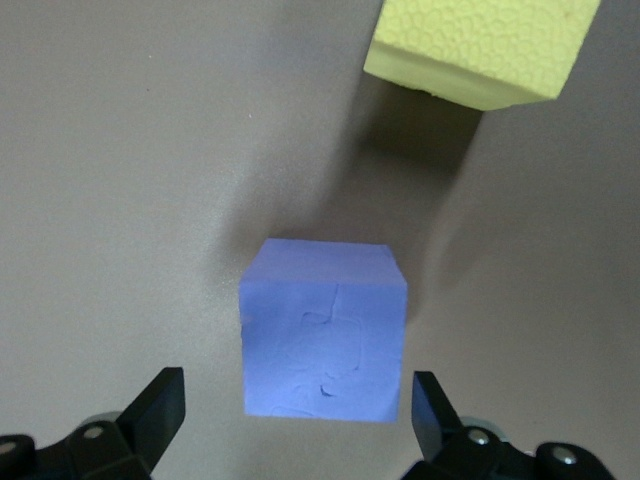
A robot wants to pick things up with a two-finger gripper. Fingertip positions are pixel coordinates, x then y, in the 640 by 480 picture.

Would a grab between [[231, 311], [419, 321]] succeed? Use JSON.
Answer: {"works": true}

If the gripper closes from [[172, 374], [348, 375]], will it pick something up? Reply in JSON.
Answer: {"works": false, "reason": "finger_hits_object"}

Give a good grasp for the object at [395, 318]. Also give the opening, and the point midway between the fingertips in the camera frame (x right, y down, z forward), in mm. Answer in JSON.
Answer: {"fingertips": [[234, 316], [416, 322]], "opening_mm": 83, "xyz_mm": [1, 34, 177]}

